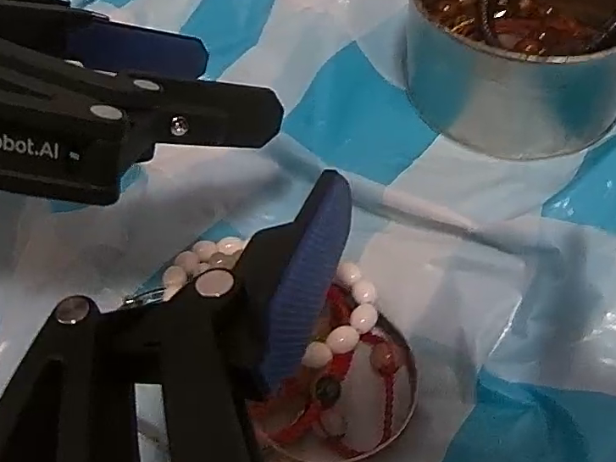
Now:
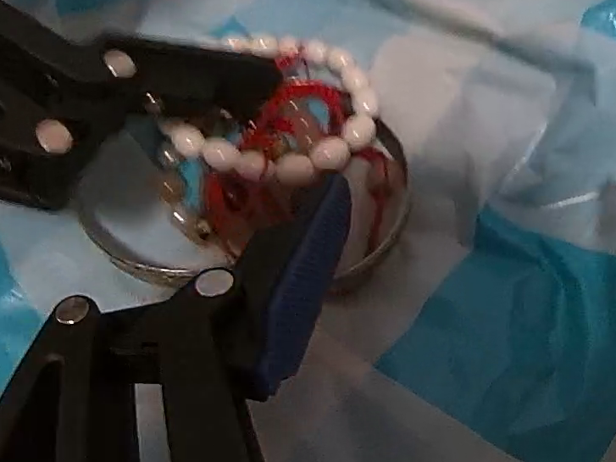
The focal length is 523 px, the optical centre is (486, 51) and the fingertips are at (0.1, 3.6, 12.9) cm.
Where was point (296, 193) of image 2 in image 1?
[319, 377]
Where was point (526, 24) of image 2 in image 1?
[493, 218]
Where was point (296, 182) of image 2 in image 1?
[317, 365]
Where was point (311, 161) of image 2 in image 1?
[328, 346]
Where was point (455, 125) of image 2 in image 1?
[444, 305]
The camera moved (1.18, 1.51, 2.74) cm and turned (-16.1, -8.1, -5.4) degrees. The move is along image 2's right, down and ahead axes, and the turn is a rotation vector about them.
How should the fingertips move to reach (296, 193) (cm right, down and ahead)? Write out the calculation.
Match in image 1: (319, 377)
Lens distortion: too large to triangulate
Estimated depth ≈ 12.0 cm
Right of the camera ≈ -4.7 cm
Down from the camera ≈ 3.5 cm
Offset = (right, down, depth) − fingertips = (-4.7, 3.5, 12.0) − (0.1, 3.6, 12.9) = (-4.8, -0.1, -0.9) cm
Between the fingers? maybe
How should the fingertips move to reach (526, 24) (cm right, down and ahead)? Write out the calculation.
Match in image 1: (493, 218)
Lens distortion: too large to triangulate
Estimated depth ≈ 14.5 cm
Right of the camera = (x − centre x) × depth / focal length = (526 − 486) × 14.5 / 523 = 1.1 cm
Down from the camera = (y − centre y) × depth / focal length = (24 − 51) × 14.5 / 523 = -0.7 cm
Offset = (right, down, depth) − fingertips = (1.1, -0.7, 14.5) − (0.1, 3.6, 12.9) = (1.0, -4.3, 1.6) cm
Between the fingers? no
